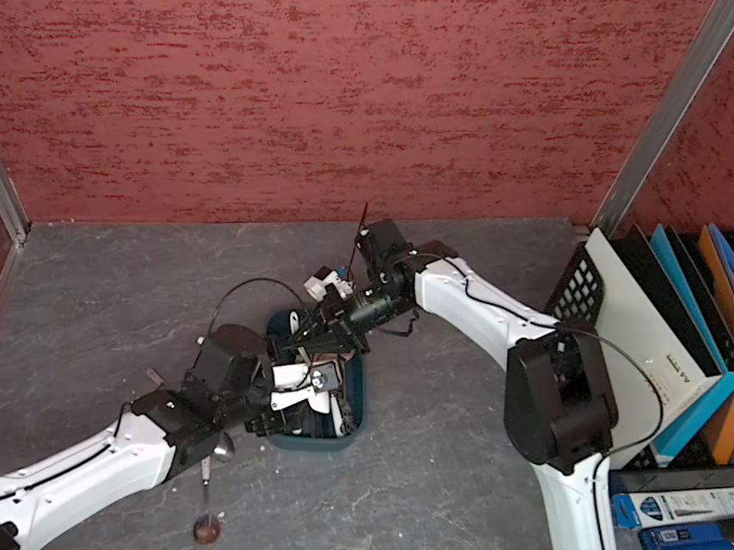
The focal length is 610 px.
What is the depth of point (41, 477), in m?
0.490
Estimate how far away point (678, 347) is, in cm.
69.1
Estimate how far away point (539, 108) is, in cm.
105.5
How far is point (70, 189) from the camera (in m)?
1.205
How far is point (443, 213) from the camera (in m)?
1.251
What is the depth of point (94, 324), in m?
1.082
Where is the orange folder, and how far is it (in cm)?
(726, 445), 81.0 cm
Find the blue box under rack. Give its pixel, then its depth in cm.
(671, 524), 84.5 cm
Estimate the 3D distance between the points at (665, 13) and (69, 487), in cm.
104.5
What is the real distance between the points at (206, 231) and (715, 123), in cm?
89.1
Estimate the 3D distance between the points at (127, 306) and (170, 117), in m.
0.347
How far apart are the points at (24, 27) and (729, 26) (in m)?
1.069
